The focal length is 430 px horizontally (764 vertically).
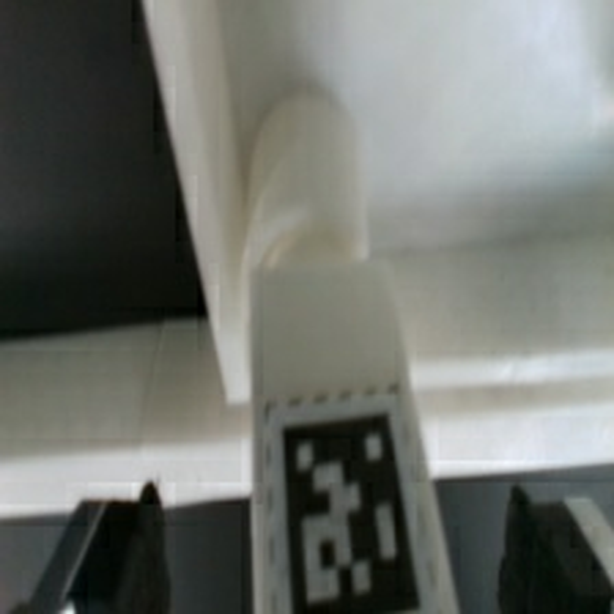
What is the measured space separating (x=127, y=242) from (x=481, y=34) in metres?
0.112

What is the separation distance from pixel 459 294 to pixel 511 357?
0.062 ft

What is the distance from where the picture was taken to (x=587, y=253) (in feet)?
0.451

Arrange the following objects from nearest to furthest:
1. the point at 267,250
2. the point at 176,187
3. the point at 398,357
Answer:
the point at 398,357 → the point at 267,250 → the point at 176,187

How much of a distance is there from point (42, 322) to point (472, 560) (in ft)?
0.734

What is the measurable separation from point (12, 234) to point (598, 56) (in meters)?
0.177

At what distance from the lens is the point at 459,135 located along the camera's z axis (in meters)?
0.124

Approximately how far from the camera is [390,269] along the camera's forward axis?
144 mm

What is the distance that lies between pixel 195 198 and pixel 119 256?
0.063 m

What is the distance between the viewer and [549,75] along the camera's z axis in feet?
0.380

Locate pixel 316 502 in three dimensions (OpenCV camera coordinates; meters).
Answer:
(0.001, 0.017, 0.067)

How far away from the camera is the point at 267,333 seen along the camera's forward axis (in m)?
0.093

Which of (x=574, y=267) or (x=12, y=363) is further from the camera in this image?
(x=12, y=363)

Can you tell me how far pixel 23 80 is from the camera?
4.68 inches

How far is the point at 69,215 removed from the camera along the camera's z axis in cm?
13.9

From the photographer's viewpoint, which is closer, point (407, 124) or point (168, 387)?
point (407, 124)

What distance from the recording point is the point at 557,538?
3.00 inches

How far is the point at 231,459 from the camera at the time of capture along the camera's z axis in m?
0.142

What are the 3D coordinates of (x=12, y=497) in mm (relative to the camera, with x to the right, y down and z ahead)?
(-102, 38, 148)

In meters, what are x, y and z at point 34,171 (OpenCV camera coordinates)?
(-0.084, -0.022, 0.132)

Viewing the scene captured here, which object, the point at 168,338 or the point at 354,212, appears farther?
the point at 168,338

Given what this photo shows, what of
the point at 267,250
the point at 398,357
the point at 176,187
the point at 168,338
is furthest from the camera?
the point at 168,338
